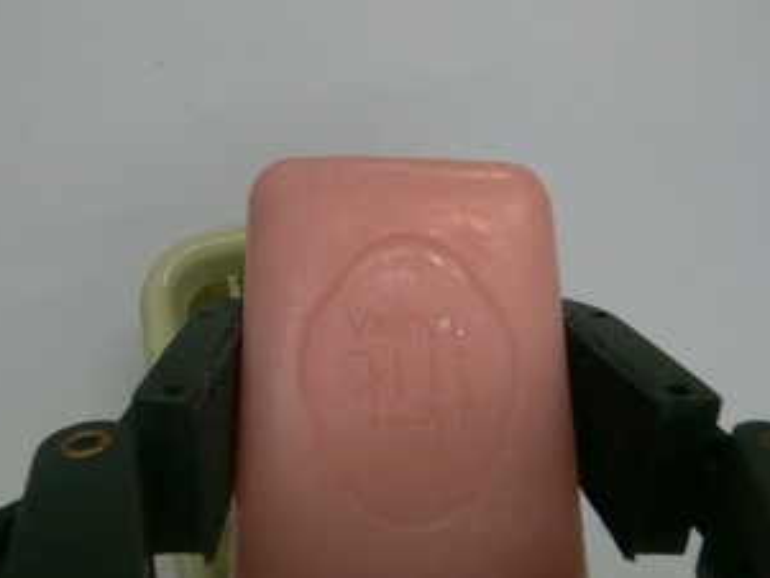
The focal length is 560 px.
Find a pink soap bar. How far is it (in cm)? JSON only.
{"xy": [408, 479], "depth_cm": 6.9}
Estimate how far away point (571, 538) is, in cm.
7.1
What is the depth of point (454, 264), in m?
0.076
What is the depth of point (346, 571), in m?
0.067
